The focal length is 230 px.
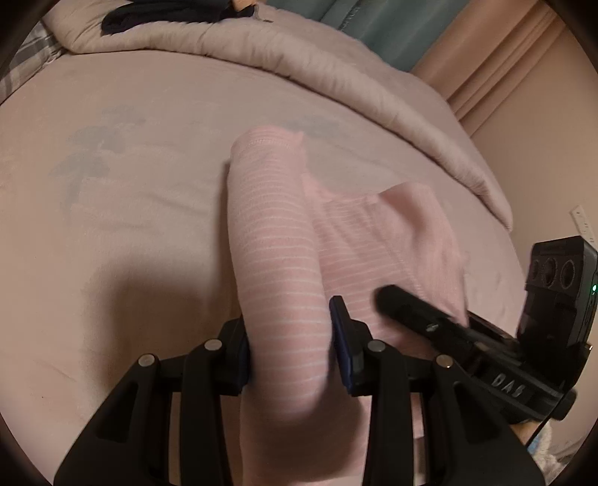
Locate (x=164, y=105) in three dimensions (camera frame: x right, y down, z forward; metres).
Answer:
(-0.155, -0.160, 0.194)

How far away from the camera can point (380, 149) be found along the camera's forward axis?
34.4 cm

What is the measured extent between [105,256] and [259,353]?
0.121 m

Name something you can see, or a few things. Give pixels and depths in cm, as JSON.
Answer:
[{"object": "pink striped garment", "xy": [273, 239], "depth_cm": 10.0}, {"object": "bed", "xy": [112, 232], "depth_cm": 11.9}]

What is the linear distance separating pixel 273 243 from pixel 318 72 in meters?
0.382

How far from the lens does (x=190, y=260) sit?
13.8cm

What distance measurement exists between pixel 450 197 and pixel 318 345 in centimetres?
47.3

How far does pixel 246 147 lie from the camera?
140 millimetres

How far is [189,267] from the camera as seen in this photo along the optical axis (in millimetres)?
135

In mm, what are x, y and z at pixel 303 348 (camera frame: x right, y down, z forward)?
(2, 39, 78)

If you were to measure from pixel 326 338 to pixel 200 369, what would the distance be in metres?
0.050

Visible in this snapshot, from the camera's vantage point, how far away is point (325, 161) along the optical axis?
0.252m

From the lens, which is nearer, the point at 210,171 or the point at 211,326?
the point at 211,326

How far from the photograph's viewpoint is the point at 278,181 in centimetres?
12.1

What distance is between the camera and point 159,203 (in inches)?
5.71

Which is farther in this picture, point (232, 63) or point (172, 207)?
point (232, 63)

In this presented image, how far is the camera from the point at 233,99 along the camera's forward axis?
248mm

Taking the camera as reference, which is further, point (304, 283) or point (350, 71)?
point (350, 71)
